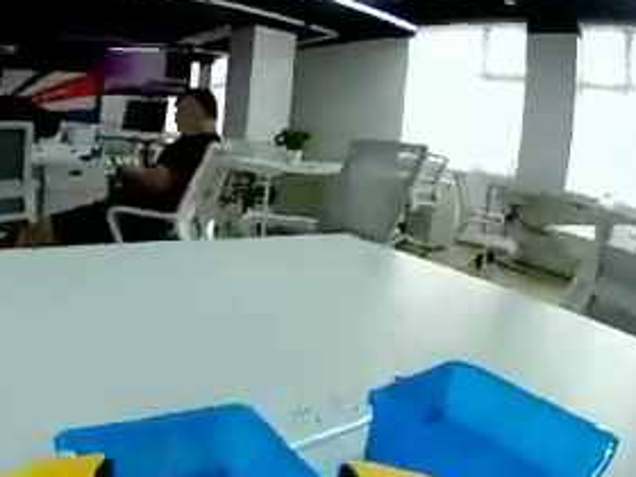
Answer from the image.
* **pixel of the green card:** not in this picture
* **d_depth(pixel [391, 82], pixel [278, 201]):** 0.91m
